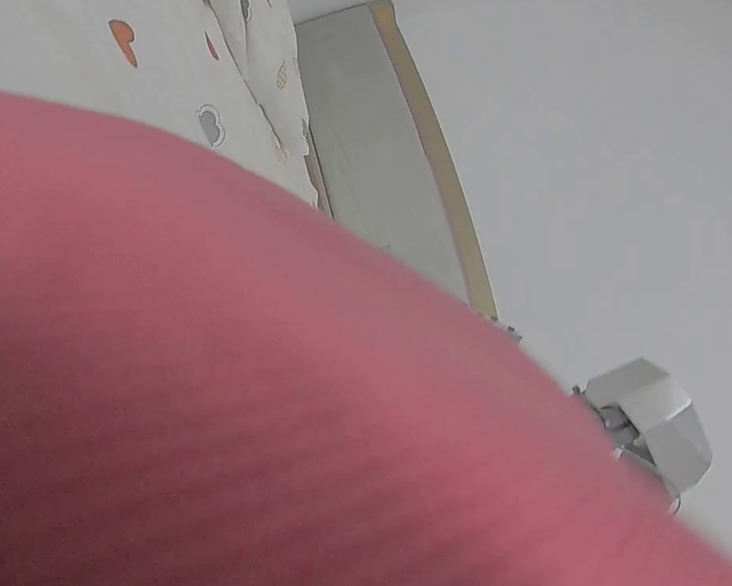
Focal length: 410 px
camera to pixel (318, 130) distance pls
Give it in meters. 1.23 meters
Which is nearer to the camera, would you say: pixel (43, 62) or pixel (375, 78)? pixel (43, 62)
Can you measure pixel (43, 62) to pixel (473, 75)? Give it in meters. 1.50 meters
